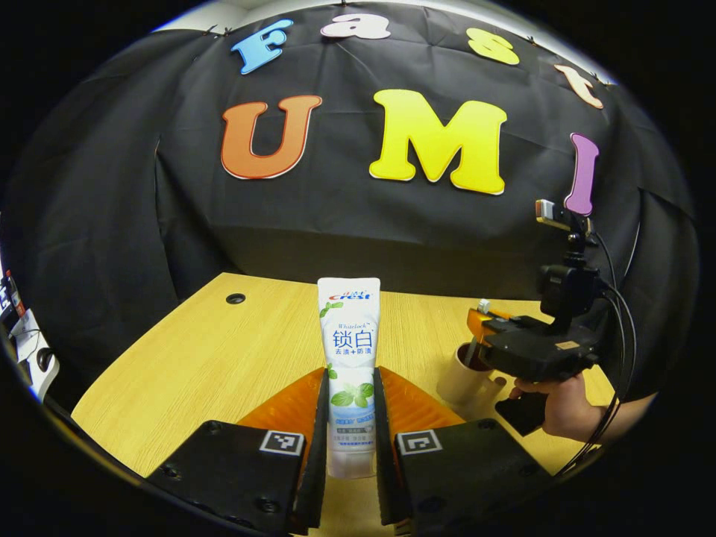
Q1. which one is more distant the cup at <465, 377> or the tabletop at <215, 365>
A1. the tabletop

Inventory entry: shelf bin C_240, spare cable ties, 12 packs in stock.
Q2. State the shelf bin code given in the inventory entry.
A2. The shelf bin code is C_240.

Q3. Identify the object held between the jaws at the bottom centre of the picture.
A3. It is a tube of Crest toothpaste.

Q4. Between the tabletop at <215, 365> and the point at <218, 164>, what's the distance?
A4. approx. 588 mm

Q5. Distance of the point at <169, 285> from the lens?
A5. approx. 606 mm

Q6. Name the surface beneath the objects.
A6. A light wooden tabletop.

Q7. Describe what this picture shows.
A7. A gripper with orange fingers holds a white tube of Crest toothpaste over a wooden table, while a hand on the right holds another gripper device near a cup, in front of a black curtain with colourful letters.

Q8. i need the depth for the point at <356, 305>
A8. approx. 139 mm

